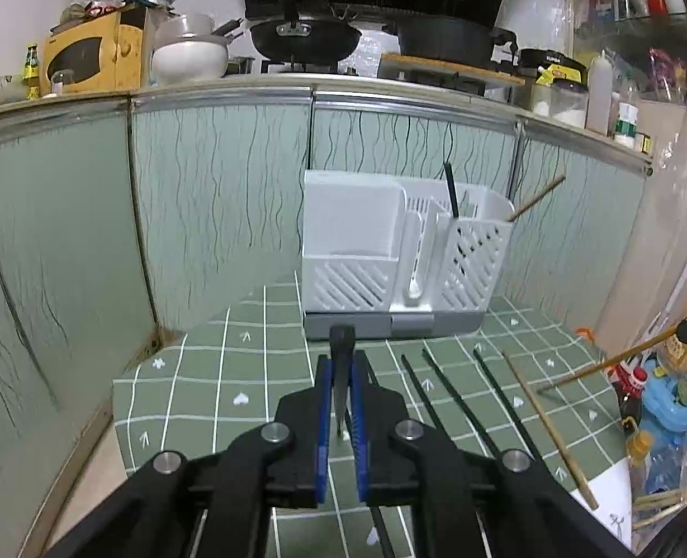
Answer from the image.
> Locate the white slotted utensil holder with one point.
<393, 253>
